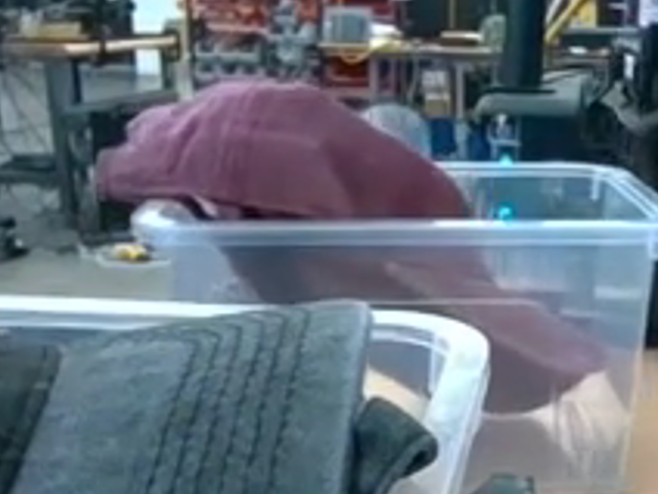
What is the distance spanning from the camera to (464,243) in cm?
47.0

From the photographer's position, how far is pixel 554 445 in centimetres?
49.9

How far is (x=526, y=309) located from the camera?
18.65 inches

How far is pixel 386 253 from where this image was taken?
0.475 m

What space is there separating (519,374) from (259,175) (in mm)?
157

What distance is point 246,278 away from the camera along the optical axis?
48.7 centimetres

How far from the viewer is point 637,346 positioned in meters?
0.477

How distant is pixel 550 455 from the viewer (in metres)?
0.502

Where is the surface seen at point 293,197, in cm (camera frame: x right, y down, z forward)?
(-1.5, -2.3, 50.6)

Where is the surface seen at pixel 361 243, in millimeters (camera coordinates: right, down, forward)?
(17, -1, 477)

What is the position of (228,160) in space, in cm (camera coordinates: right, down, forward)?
(-4.4, -4.0, 50.9)

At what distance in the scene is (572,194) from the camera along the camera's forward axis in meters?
0.604

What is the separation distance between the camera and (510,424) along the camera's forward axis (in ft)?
1.627

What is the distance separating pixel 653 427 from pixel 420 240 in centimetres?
22.5
